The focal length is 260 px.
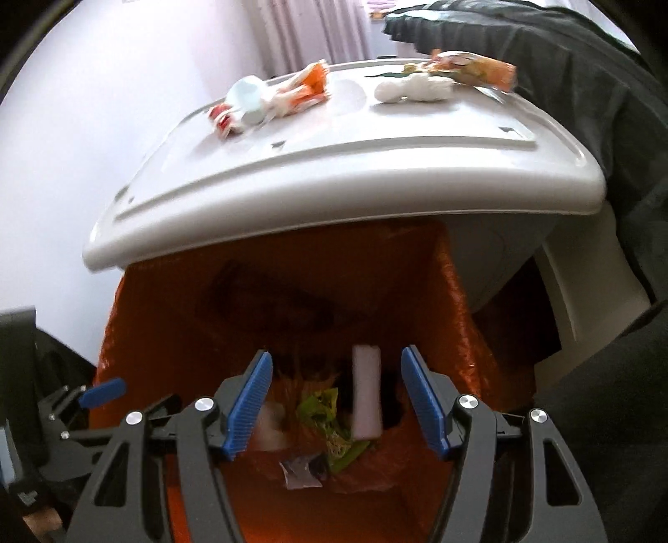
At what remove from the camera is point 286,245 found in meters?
0.202

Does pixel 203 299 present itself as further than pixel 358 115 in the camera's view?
Yes

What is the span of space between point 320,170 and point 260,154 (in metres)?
0.080

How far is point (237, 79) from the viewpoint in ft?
3.478

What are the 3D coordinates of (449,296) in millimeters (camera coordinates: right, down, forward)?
(74, 4, 158)

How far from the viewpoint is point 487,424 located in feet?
0.198

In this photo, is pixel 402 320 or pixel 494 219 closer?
pixel 494 219

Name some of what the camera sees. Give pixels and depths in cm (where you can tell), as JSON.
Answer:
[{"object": "white table", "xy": [376, 176], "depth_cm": 15.0}, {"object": "green wrapper", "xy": [330, 418], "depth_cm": 35.6}, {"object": "white wall", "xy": [84, 125]}, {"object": "white foam tube", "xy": [366, 393]}, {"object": "orange bag", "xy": [464, 318], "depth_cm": 14.7}, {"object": "pale cup", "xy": [246, 102], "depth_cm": 26.3}]

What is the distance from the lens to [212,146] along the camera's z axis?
25.5 cm

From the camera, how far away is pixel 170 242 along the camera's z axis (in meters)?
0.180

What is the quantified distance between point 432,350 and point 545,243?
0.347 m

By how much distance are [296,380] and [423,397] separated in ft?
1.177

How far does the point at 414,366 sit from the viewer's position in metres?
0.097

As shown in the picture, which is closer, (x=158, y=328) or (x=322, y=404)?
(x=158, y=328)

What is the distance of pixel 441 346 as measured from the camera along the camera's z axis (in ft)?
0.557

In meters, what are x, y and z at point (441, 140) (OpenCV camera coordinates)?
(0.083, -0.119, 0.169)

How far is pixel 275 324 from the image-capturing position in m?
0.323

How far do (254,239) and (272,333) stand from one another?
0.599 feet
